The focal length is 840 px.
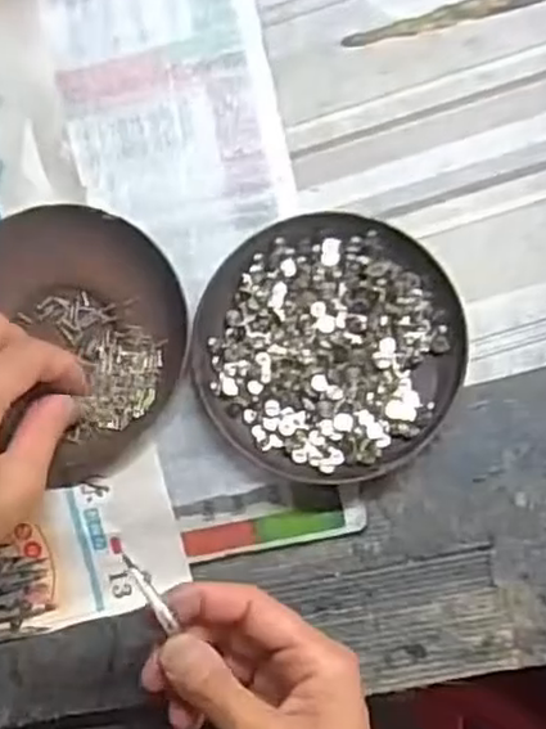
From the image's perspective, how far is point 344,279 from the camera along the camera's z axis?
0.394 meters

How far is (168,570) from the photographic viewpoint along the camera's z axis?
37.3cm

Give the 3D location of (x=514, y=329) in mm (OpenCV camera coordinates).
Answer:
(104, -12, 407)

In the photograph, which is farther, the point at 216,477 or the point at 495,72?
the point at 495,72

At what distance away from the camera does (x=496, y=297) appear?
0.409 meters

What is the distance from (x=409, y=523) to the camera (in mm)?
388

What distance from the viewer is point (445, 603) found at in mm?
383

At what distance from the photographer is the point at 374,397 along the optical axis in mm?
382

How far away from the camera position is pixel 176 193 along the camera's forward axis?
0.405 m

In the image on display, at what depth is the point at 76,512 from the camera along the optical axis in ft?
1.234

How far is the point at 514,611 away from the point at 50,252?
0.264 m

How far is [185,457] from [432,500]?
0.368 feet

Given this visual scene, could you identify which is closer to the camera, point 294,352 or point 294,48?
point 294,352

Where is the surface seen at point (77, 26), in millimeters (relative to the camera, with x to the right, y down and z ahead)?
(-97, -162, 421)

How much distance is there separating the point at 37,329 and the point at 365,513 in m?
0.173

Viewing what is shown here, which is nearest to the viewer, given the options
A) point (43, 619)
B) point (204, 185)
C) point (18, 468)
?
point (18, 468)

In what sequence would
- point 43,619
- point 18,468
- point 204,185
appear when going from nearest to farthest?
point 18,468 → point 43,619 → point 204,185

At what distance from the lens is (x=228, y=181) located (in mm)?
407

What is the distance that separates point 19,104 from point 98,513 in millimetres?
202

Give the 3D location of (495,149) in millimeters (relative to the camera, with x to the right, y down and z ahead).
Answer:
(96, -93, 421)

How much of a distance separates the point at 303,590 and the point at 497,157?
0.706 ft

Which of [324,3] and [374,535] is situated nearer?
[374,535]
